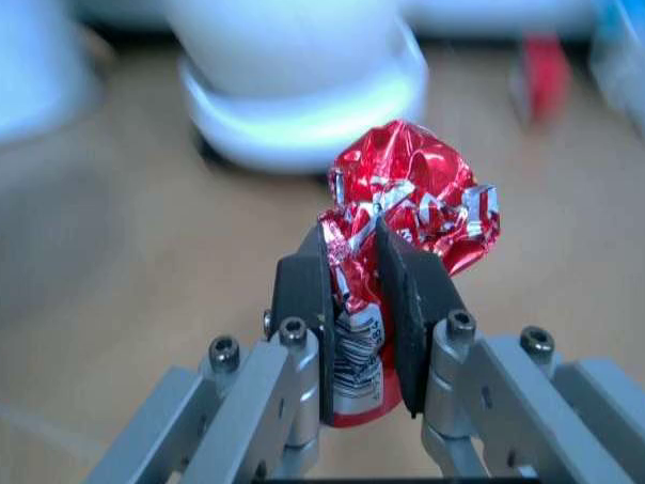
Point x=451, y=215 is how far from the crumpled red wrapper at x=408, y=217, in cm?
That's roughly 1.7 cm.
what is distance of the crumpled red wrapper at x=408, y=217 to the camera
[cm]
Looks like 13.5 cm.
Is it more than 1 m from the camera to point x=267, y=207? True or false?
False.
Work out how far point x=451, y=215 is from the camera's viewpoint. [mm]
About 136 mm.
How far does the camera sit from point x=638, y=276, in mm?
Approximately 428 mm.
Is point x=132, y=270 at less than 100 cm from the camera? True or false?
True.
